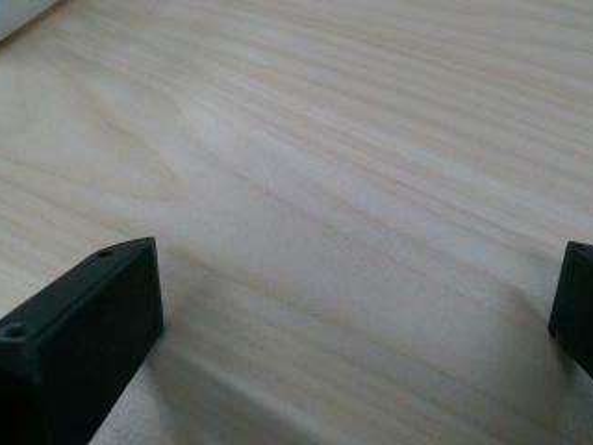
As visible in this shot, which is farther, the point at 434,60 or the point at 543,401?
the point at 434,60

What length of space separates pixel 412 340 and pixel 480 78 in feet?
0.296

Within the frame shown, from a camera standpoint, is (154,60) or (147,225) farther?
(154,60)

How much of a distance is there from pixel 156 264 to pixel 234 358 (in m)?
0.029

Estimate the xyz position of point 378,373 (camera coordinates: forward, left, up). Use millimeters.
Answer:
(91, -19, -34)

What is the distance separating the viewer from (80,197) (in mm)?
116

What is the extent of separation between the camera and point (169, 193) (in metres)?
0.115

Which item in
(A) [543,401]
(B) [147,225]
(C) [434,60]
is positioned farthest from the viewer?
(C) [434,60]

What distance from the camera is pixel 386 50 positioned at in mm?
137

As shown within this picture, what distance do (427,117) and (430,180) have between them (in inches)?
0.92

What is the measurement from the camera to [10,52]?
0.143m

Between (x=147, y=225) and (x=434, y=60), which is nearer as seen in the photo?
(x=147, y=225)

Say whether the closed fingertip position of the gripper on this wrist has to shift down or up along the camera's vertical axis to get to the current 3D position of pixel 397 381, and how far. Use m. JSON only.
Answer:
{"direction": "down", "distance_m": 0.029}

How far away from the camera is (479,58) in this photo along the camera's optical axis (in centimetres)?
13.4

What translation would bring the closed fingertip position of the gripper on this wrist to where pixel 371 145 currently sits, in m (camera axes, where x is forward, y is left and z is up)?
(0.008, -0.009, 0.029)

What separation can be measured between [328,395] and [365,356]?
0.012m

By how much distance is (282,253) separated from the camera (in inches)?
4.15

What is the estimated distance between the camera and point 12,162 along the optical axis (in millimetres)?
122

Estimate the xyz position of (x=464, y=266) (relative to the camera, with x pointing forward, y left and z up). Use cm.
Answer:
(10.1, -4.3, -1.1)

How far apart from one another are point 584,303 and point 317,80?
0.098m

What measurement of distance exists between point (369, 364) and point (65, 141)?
109 mm

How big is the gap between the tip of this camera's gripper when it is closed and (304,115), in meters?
0.044

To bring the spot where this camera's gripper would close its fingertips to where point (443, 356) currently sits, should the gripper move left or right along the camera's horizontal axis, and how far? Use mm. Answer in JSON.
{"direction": "right", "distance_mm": 20}

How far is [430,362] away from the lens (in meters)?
0.091

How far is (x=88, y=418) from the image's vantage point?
0.207 ft

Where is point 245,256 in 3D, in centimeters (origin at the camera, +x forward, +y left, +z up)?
(10.5, 1.3, -0.9)

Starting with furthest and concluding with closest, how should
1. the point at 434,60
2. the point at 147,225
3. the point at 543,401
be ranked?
the point at 434,60 > the point at 147,225 > the point at 543,401
